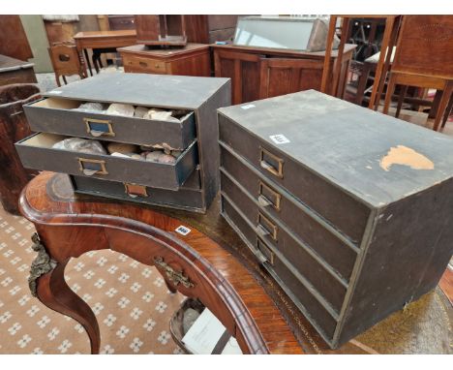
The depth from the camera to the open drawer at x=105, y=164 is 91 centimeters.
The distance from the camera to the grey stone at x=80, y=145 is 94 centimeters.
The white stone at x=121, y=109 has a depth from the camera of 91 centimeters.
